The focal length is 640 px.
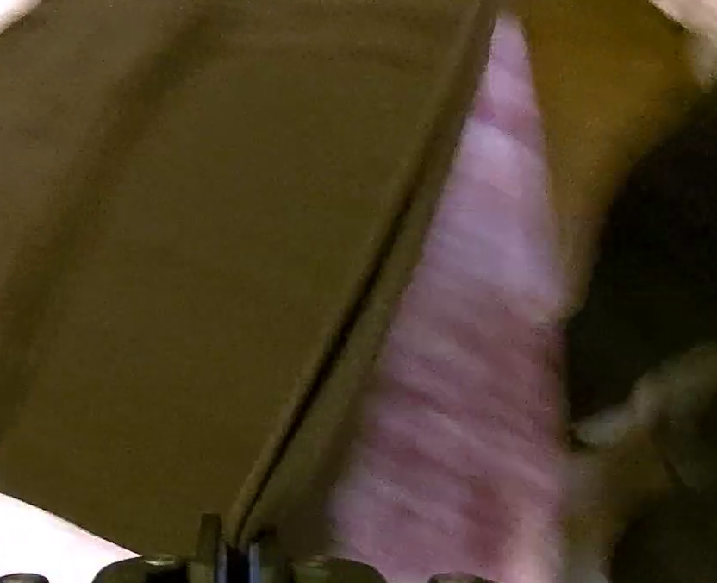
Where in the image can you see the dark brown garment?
(161, 231)

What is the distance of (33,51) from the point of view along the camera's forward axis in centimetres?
43.3

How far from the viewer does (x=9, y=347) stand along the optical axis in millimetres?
326

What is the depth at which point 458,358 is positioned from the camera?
1.062 ft

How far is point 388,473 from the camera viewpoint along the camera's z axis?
0.300 m

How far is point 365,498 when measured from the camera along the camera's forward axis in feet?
0.967

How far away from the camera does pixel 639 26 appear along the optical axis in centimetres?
99.9
